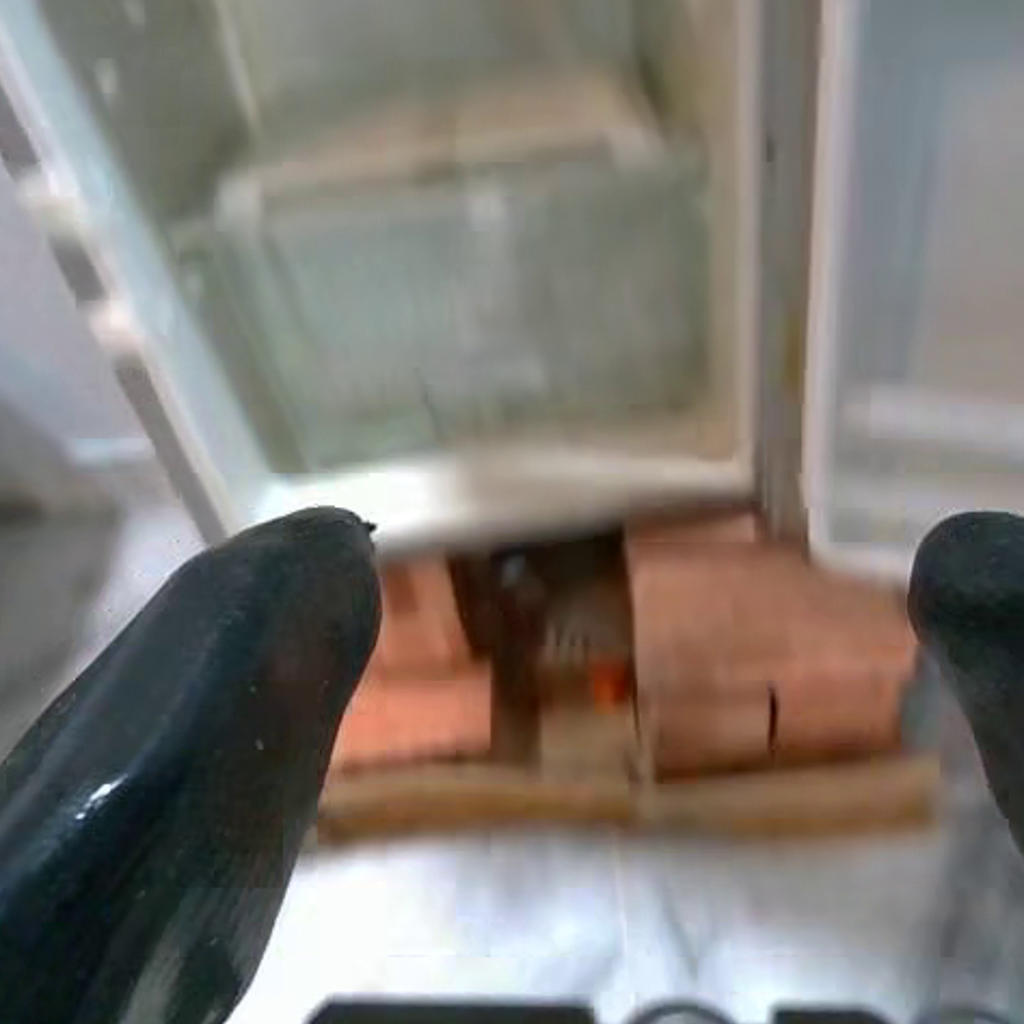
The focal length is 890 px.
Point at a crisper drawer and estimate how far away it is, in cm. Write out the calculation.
Location: (534, 301)
Opposite edges: (249, 338), (708, 281)
Size in the image = √((708 - 249)² + (338 - 281)²) = 463 px
Real size ≈ 34.8 cm
Distance from the camera = focal length · real size / size in the image = 890 · 34.8 / 463 = 66.9 cm
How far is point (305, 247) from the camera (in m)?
0.614
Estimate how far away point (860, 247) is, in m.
0.437
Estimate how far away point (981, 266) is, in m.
0.482
